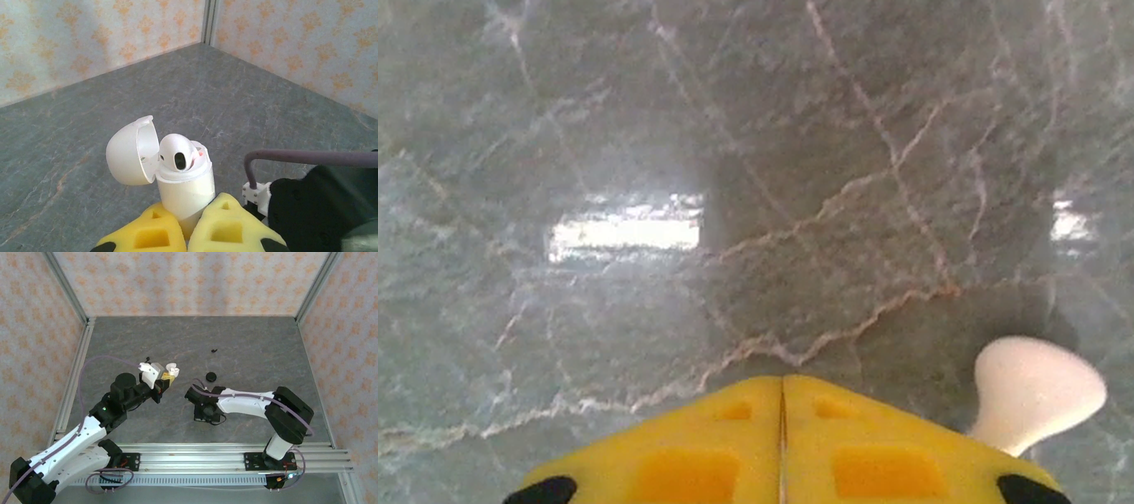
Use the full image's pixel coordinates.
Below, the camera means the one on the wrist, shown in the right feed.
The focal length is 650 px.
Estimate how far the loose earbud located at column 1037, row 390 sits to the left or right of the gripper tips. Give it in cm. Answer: Right 3.4 cm.
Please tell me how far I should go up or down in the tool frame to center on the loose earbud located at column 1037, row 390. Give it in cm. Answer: Up 0.8 cm.
